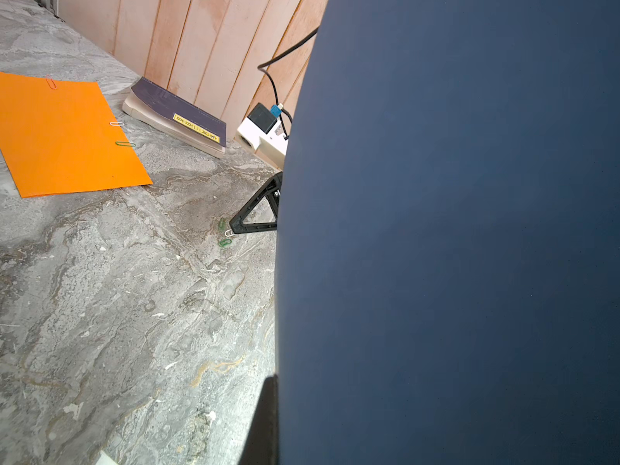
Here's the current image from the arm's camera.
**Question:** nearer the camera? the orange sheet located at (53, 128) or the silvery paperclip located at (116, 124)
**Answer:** orange sheet

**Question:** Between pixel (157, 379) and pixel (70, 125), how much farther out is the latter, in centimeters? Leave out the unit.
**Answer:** 9.2

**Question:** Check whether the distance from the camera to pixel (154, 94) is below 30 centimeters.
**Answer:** no

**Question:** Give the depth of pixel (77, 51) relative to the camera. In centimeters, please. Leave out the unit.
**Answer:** 42.6

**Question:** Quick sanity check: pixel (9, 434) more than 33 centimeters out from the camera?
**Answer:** no

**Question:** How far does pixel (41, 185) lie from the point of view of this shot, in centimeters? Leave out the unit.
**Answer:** 26.9

